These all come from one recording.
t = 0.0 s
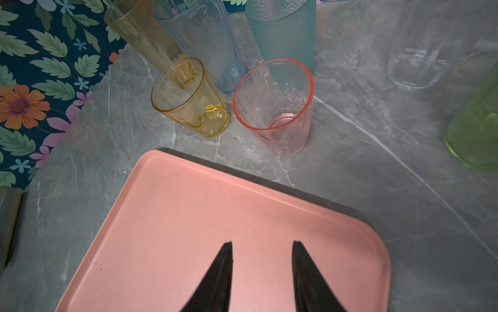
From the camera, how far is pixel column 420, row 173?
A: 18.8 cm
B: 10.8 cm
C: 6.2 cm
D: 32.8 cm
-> A
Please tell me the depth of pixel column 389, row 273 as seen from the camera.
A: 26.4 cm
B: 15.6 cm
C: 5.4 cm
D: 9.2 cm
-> B
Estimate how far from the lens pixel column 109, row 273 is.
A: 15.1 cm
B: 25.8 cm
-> B
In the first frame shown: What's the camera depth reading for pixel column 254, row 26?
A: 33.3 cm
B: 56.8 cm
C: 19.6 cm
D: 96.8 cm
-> C
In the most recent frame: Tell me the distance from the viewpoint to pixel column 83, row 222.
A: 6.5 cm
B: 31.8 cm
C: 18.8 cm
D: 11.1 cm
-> B
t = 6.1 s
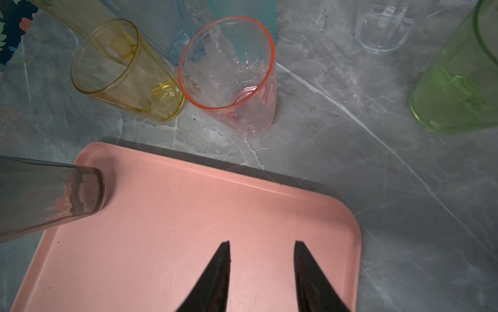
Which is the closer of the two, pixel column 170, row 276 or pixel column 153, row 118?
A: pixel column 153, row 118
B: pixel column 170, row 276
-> B
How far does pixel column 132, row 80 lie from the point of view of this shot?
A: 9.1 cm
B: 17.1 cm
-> B
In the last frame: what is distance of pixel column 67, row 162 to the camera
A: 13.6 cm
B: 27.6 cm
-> B
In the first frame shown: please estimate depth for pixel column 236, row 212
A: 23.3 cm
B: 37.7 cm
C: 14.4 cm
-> A
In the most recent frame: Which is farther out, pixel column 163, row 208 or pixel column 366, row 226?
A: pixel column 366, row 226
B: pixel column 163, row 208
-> B
